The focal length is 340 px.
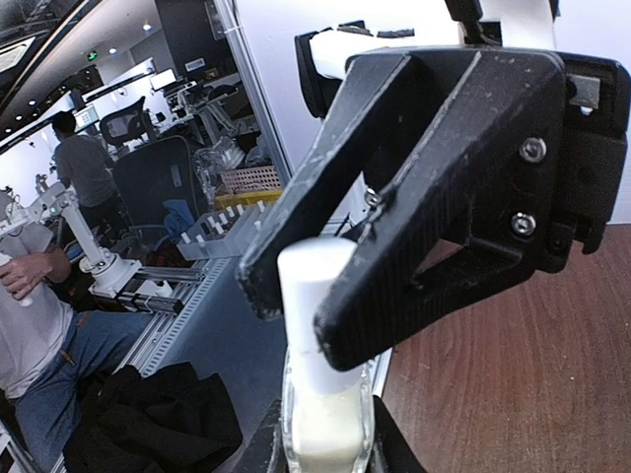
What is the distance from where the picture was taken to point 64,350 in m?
0.711

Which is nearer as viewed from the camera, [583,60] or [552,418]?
[583,60]

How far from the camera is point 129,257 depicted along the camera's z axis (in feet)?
4.336

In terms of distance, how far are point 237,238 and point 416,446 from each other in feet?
2.076

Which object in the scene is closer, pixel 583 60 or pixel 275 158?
pixel 583 60

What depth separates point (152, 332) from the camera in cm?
69.9

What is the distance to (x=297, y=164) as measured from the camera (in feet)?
2.602

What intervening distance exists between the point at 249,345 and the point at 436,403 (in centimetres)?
35.1

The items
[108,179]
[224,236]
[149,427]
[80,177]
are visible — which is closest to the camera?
[149,427]

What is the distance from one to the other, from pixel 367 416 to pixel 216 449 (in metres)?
0.439

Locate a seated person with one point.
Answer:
[39,296]

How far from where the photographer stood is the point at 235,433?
1.453 ft

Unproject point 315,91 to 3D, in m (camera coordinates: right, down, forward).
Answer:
(-0.005, -0.181, 0.396)

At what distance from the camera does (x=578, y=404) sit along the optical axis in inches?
12.68

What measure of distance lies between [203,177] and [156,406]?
0.721 metres

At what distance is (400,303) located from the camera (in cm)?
6.1

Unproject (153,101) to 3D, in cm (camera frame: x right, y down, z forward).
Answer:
(-198.0, -157.4, 342.8)

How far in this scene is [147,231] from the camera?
1430mm
